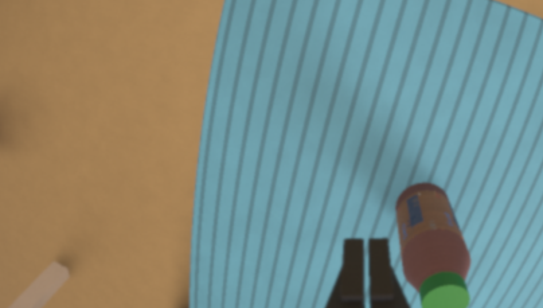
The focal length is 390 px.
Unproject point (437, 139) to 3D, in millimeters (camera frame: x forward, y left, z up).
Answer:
(285, -130, 11)

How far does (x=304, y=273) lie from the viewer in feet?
1.197

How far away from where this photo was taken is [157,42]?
3.325 feet

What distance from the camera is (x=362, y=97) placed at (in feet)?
0.942

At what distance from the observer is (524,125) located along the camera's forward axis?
26.2 cm

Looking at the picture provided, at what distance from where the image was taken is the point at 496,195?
290 mm

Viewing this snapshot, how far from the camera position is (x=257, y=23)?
28.5 cm

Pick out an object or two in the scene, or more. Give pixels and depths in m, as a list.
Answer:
- bottle (433,250): 0.223 m

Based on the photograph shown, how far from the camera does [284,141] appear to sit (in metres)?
0.316

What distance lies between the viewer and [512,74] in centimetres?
25.0
